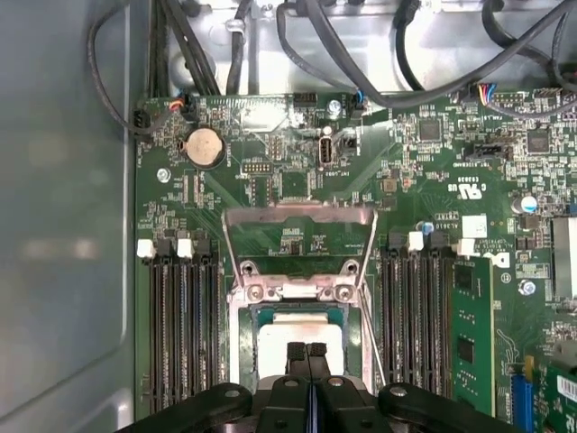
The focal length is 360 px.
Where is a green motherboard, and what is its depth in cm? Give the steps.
Location: (467, 185)
Opposite edges: (137, 252), (554, 266)
Size in pixels = sqrt((554 - 137)**2 + (266 - 252)**2) = 417 px
Actual size ~ 21.7 cm
Distance from the camera = focal length * actual size / size in pixels = 360 * 21.7 / 417 = 18.7 cm
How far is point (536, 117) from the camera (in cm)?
18.7
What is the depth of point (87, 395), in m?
0.155
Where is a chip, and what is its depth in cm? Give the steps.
Location: (537, 137)
Opposite edges: (538, 129), (538, 152)
Size in pixels = 152 - 129 = 23 px
Actual size ~ 1.3 cm
Distance from the camera = focal length * actual size / size in pixels = 360 * 1.3 / 23 = 20.3 cm
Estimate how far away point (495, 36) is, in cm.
18.3
